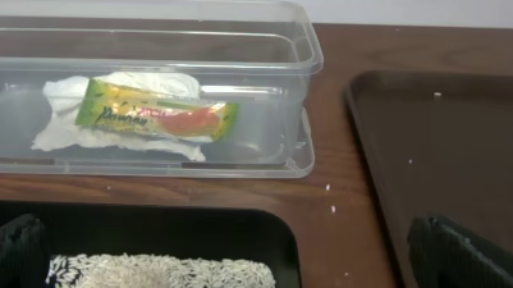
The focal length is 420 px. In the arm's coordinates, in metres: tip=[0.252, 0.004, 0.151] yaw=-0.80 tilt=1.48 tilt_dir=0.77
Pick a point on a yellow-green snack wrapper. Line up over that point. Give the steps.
Yellow-green snack wrapper: pixel (126, 109)
Spot straight below the gripper: below the picture
Offset right in the picture ~ -0.073 m
Offset up in the picture ~ 0.198 m
Picture right, in the arm's axes = (cos(yaw), sin(yaw)) = (cos(-0.80), sin(-0.80)) = (0.697, -0.717)
Picture up, in the arm's axes = (-sin(yaw), cos(yaw)) = (0.717, 0.697)
Move = offset right * picture right + offset up * picture up = -0.073 * (0.697, -0.717) + 0.198 * (0.717, 0.697) = (0.091, 0.190) m
New position = tip + move = (0.252, 0.004) + (0.091, 0.190) = (0.343, 0.194) m
Distance to move = sqrt(0.091**2 + 0.190**2) = 0.211 m
Lined up before moving (within 0.02 m)? 0.211 >= 0.02, so no
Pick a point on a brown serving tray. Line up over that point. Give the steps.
Brown serving tray: pixel (498, 152)
Spot straight below the gripper: below the picture
Offset right in the picture ~ 0.246 m
Offset up in the picture ~ 0.221 m
Picture right, in the arm's axes = (cos(yaw), sin(yaw)) = (cos(-0.80), sin(-0.80)) = (0.697, -0.717)
Picture up, in the arm's axes = (-sin(yaw), cos(yaw)) = (0.717, 0.697)
Move = offset right * picture right + offset up * picture up = 0.246 * (0.697, -0.717) + 0.221 * (0.717, 0.697) = (0.330, -0.022) m
New position = tip + move = (0.252, 0.004) + (0.330, -0.022) = (0.582, -0.018) m
Distance to move = sqrt(0.330**2 + (-0.022)**2) = 0.331 m
Lined up before moving (within 0.02 m)? 0.331 >= 0.02, so no
